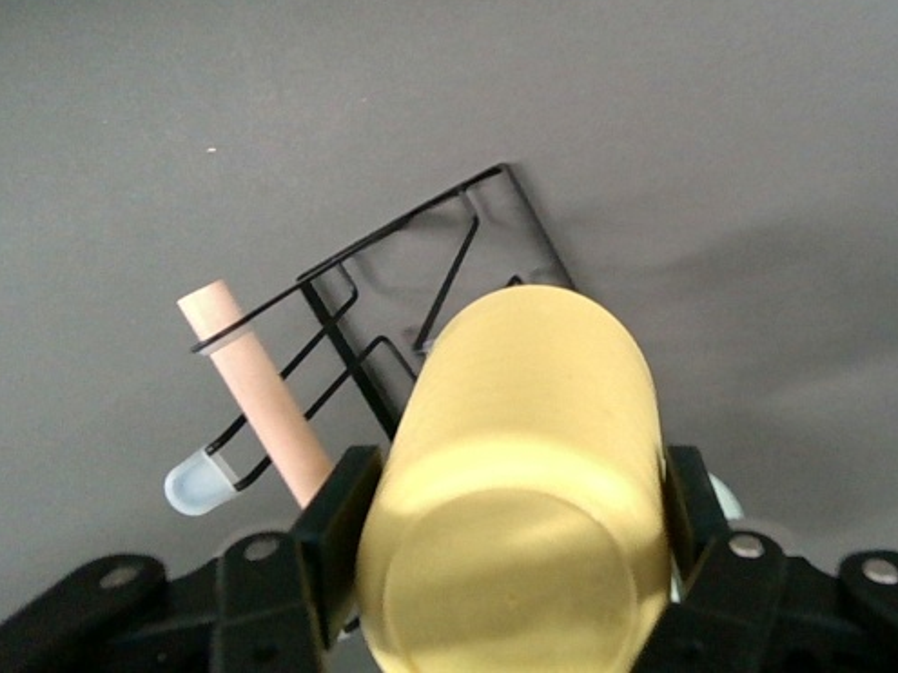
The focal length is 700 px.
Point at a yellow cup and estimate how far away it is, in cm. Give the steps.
Position in the image: (516, 554)
Endpoints: (381, 479), (661, 479)
Size in pixels = 661 − 381 = 280 px
Real size ≈ 5.3 cm
Depth = focal length × real size ÷ size in pixels = 700 × 5.3 ÷ 280 = 13.2 cm
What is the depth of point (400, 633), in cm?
12.7
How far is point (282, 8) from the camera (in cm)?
35.8
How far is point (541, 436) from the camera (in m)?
0.129
